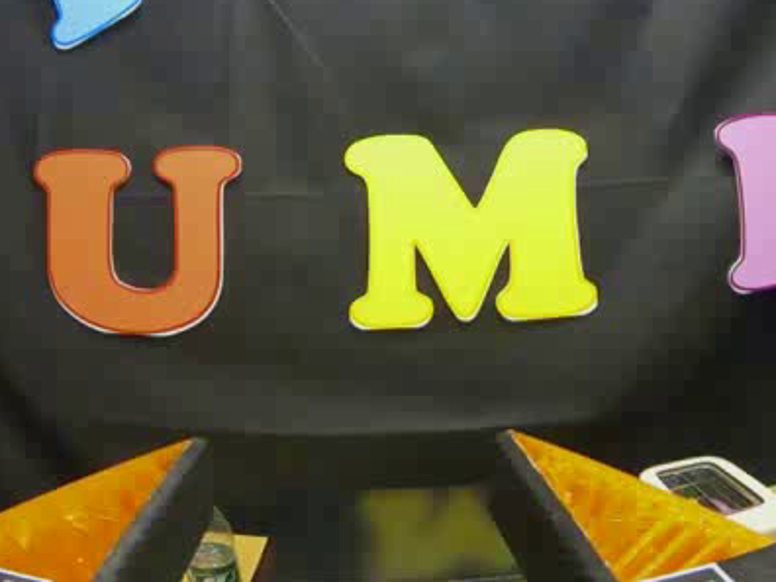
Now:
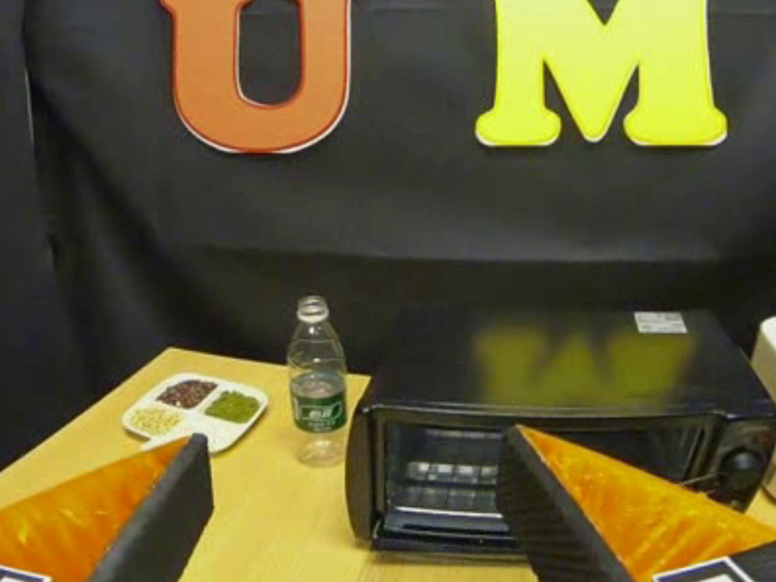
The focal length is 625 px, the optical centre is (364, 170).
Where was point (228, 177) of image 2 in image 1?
[105, 356]
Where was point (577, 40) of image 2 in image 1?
[448, 224]
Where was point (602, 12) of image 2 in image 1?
[473, 195]
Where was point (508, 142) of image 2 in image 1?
[382, 325]
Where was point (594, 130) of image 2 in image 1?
[466, 310]
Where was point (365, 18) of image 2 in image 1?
[238, 205]
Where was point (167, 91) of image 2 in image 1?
[42, 269]
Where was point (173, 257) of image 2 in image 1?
[54, 429]
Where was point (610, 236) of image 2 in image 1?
[486, 407]
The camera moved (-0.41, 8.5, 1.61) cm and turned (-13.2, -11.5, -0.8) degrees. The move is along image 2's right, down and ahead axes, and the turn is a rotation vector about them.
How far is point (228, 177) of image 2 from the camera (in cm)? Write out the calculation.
In image 1: (105, 356)
Lens distortion: too large to triangulate
Estimated depth ≈ 88.2 cm
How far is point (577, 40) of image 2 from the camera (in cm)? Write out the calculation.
In image 1: (448, 224)
Lens distortion: too large to triangulate
Estimated depth ≈ 79.3 cm
